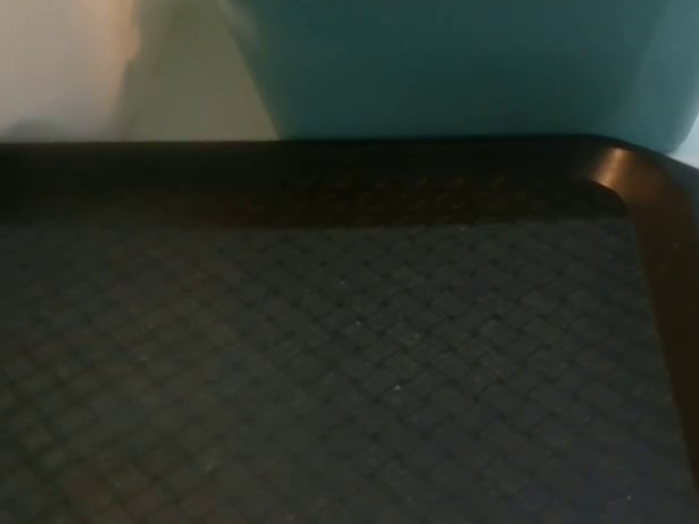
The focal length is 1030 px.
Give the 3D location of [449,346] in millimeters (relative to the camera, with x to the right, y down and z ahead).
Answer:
(32, 27, 334)

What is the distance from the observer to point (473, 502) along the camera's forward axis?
284mm

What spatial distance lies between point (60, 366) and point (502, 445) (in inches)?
5.63

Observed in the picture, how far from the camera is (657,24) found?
0.380 metres

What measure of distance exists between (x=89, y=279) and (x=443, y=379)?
0.133 metres

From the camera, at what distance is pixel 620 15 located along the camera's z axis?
0.377 m

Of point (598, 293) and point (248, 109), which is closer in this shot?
point (598, 293)

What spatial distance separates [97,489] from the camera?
0.994 feet

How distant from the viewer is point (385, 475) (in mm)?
294

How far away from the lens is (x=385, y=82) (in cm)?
41.7

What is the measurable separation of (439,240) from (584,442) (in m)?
0.106

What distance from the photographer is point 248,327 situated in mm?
350

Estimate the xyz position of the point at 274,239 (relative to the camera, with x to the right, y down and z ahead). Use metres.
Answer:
(-0.027, -0.008, 0.385)

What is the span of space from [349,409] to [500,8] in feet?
0.532

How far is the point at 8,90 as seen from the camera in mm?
441

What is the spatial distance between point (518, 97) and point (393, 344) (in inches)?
5.36

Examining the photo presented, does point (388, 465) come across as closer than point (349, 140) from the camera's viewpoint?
Yes

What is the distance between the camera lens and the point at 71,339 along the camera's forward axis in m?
0.352

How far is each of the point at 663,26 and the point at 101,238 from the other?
0.223 m

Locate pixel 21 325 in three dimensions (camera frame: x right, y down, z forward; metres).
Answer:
(-0.107, 0.021, 0.359)
